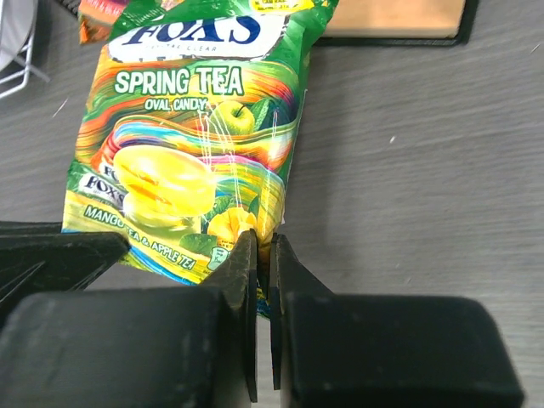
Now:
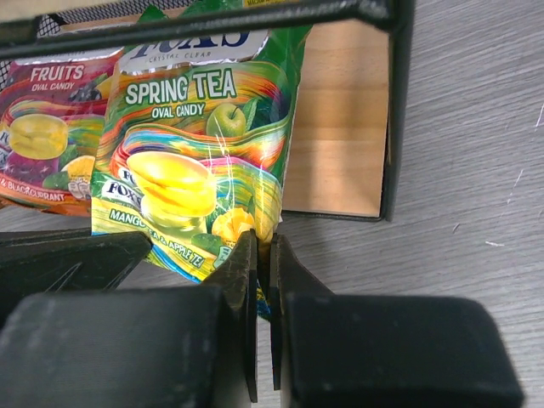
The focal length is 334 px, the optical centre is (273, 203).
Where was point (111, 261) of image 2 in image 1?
moved
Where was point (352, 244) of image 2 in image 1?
[425, 65]
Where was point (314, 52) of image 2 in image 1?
out of view
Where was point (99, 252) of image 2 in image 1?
moved
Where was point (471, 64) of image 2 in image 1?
out of view
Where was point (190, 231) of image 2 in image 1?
moved
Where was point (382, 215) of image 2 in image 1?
[459, 36]
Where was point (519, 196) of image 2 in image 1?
out of view
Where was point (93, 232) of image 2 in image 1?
moved
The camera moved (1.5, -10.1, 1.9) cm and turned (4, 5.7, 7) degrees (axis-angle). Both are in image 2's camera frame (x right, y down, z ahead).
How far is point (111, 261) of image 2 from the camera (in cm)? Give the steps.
Match in image 1: it moved, so can't triangulate
Depth by eye: about 17.7 cm
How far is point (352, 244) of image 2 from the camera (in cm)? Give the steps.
Match in image 1: (425, 65)
Lens distortion: small
Without the rotation = (425, 65) rotated by (-4, -5.7, -7) degrees = (368, 82)
Shift in y = 82 - 244 = -162 px
Pixels from centre = 82 - 203 = -121 px
Depth = (focal length * move down - pixels from centre * move ahead) / shift = (334 * (-10.1) - (-121) * 1.9) / (-162) = (-3373.4 - (-229.9)) / (-162) = -3143.5 / (-162) = 19.4 cm
